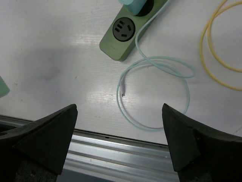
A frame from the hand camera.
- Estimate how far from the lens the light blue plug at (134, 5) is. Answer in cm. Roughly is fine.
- I'd estimate 19 cm.
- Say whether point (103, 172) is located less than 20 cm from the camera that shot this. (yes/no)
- no
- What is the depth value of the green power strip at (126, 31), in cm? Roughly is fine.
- It's about 23 cm away.
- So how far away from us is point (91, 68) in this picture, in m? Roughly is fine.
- Roughly 0.29 m from the viewpoint.
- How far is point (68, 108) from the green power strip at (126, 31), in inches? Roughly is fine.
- Best guess: 6 in.
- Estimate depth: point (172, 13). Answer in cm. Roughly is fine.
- Depth: 23 cm.
